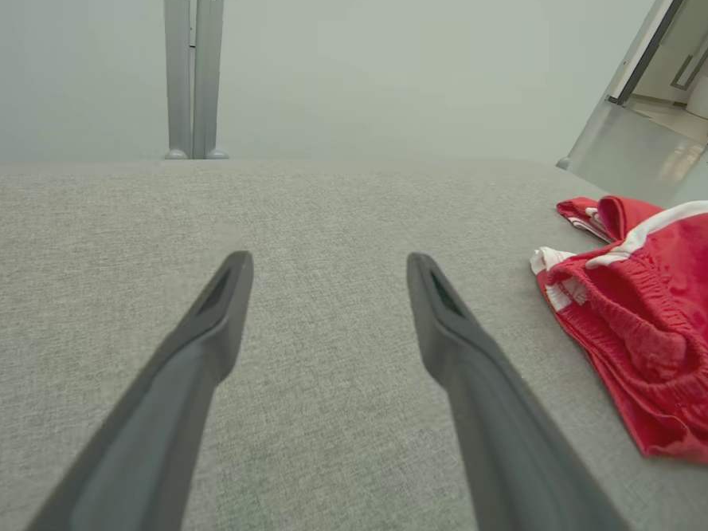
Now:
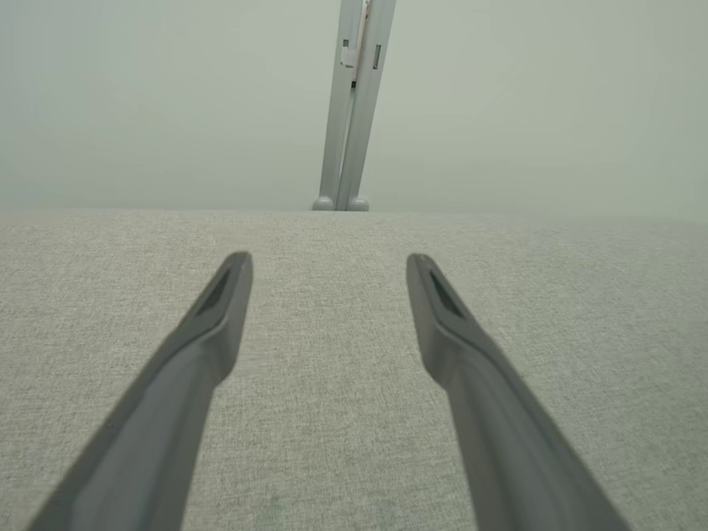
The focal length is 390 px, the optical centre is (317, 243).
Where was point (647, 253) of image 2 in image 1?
[480, 186]
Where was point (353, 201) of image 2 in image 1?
[211, 153]
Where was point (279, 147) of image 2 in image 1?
[113, 92]
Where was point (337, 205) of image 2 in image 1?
[193, 156]
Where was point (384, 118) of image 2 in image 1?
[233, 58]
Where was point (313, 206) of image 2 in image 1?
[165, 157]
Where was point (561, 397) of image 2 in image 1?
[364, 334]
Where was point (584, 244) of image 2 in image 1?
[421, 180]
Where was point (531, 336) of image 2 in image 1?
[345, 273]
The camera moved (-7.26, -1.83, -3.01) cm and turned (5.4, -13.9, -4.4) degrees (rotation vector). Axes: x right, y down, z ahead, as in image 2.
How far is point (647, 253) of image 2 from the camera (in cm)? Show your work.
Match in image 1: (480, 186)
Lens distortion: too large to triangulate
Depth by eye ≈ 40.3 cm
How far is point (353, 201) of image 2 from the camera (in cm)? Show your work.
Match in image 1: (211, 153)
Lens distortion: small
Corrected for the turn = (211, 153) rotated by (-5.4, 13.9, 4.4) degrees = (314, 190)
Shift in x = 314 - 353 = -39 px
Pixels from centre = 314 - 317 = -3 px
Depth = (focal length × move right - pixels from centre × move ahead) / shift = (390 × (-7.26) - (-3) × (-3.01)) / (-39) = (-2831.4 - 9.03) / (-39) = -2840.43 / (-39) = 72.8 cm
